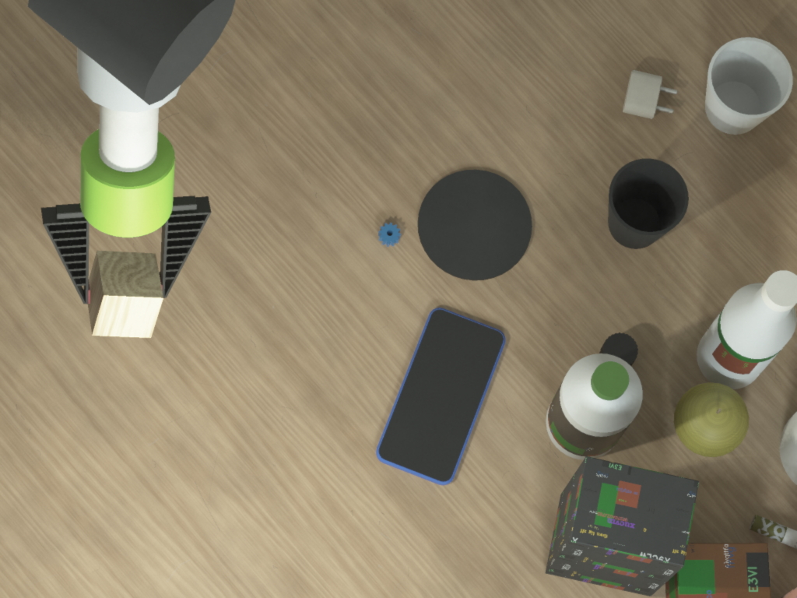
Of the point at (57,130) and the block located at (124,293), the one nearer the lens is the block located at (124,293).
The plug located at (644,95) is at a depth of 2.26 m.
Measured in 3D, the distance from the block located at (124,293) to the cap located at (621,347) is 0.48 m.
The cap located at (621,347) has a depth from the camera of 2.19 m.
